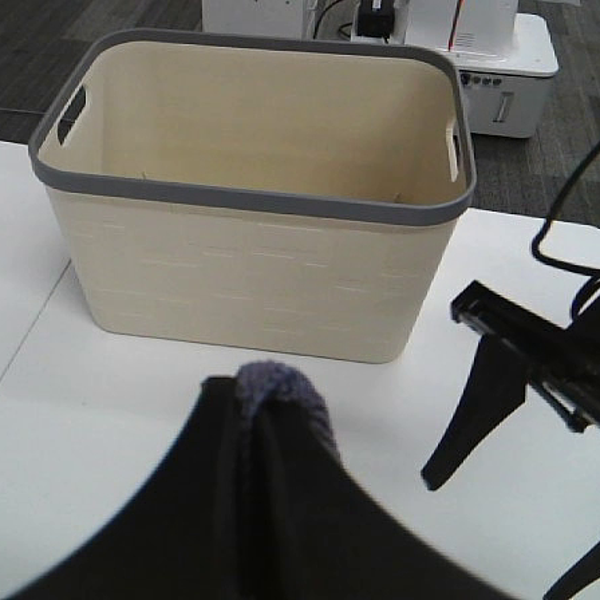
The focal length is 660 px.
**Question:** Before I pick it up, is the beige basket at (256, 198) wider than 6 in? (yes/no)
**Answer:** yes

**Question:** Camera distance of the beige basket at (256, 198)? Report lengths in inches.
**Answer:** 19.9 in

